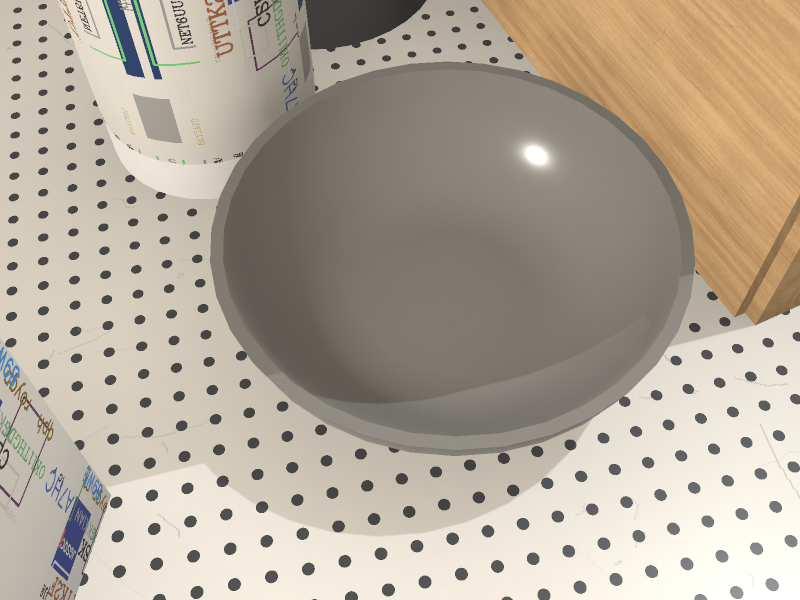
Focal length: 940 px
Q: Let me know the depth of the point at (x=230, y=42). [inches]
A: 9.0 inches.
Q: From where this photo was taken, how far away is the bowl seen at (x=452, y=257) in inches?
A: 10.0 inches.
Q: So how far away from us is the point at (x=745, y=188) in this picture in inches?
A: 8.8 inches.
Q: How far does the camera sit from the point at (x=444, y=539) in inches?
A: 8.5 inches.
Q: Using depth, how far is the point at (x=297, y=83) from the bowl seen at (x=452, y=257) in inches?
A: 2.5 inches.
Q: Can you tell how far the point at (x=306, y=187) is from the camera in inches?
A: 9.9 inches.
